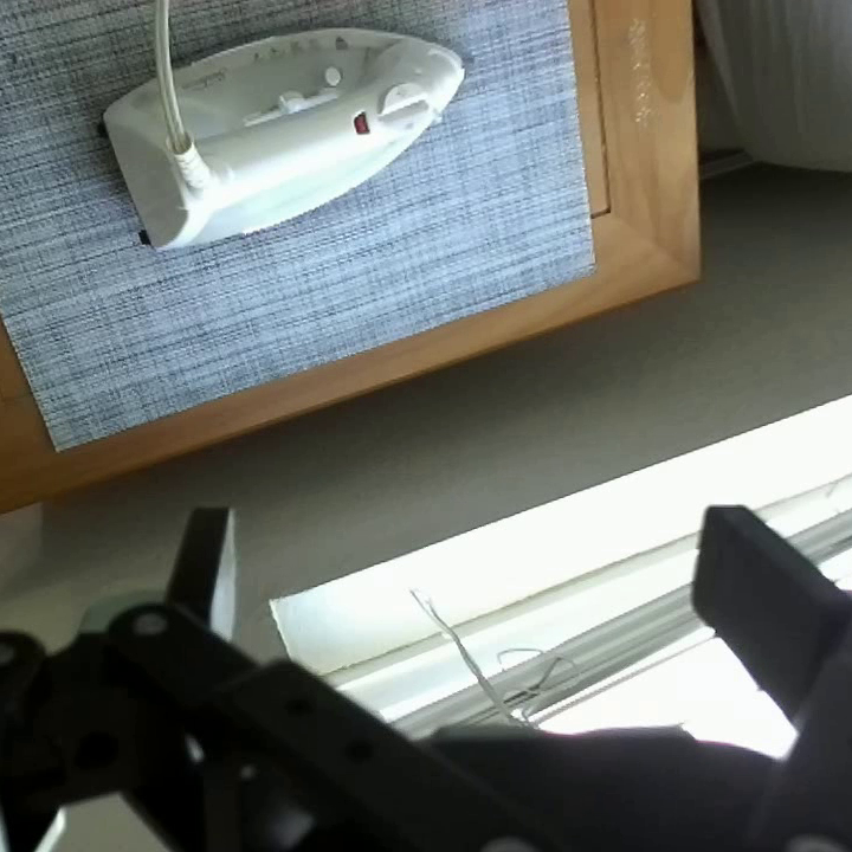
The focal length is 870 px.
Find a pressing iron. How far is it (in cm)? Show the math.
Position in the image: (258, 131)
Endpoints: (106, 115), (395, 158)
Apparent size = sqrt((395 - 106)^2 + (158 - 115)^2) = 292 px
True size: about 17.7 cm
Depth = focal length * true size / apparent size = 870 * 17.7 / 292 = 52.7 cm
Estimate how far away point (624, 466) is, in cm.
63.0
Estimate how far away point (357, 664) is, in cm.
60.7
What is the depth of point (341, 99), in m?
0.500
